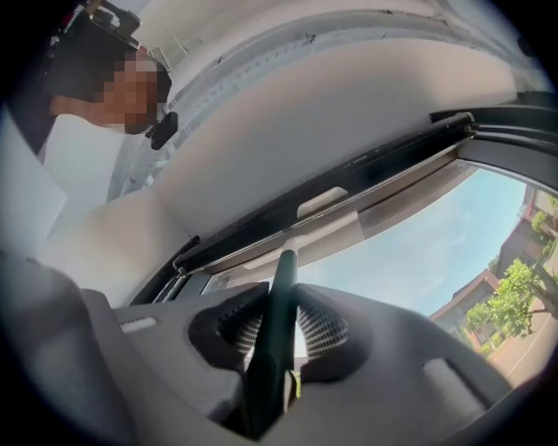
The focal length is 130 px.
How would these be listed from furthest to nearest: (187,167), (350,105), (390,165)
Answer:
(187,167), (350,105), (390,165)

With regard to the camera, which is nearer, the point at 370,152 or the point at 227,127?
the point at 370,152

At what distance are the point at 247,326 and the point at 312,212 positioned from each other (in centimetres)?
14.8

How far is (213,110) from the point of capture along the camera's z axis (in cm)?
24.2

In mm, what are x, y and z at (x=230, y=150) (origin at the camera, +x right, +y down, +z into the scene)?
(-128, -174, 287)

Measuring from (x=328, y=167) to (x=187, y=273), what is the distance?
43.7 cm

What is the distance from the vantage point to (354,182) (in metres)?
0.164

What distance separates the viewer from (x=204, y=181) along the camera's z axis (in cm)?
32.8

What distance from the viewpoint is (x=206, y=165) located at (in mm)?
308

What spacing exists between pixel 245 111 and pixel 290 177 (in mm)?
189

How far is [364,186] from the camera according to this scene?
0.160m

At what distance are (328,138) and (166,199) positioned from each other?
52.6cm

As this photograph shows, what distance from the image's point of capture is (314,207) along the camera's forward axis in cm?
17.6

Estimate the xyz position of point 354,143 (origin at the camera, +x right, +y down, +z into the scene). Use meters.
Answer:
(0.164, -0.181, 0.258)

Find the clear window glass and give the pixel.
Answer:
[419,247]

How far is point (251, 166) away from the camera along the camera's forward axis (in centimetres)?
30.3

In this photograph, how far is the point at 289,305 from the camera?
0.095m
